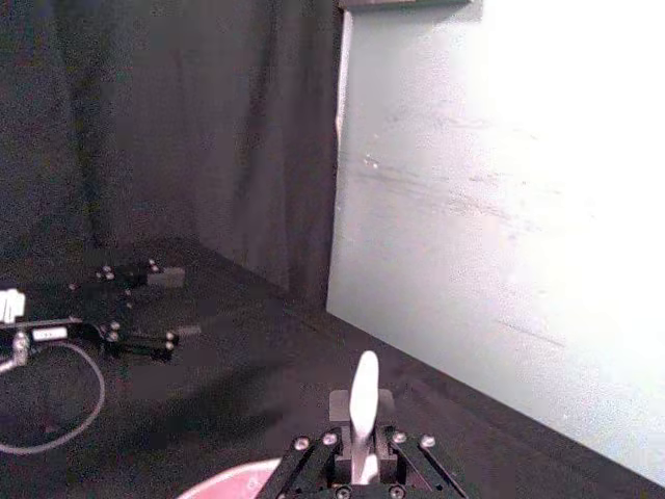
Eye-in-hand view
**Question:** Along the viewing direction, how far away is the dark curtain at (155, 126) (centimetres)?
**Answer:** About 73.1 cm.

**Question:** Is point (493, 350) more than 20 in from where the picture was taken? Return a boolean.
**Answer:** True

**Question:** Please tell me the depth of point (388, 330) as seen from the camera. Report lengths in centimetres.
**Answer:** About 91.6 cm.

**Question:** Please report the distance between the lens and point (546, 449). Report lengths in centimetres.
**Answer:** About 39.1 cm.

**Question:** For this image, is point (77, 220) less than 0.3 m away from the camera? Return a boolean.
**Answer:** False

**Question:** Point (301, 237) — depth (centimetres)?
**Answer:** About 92.8 cm.

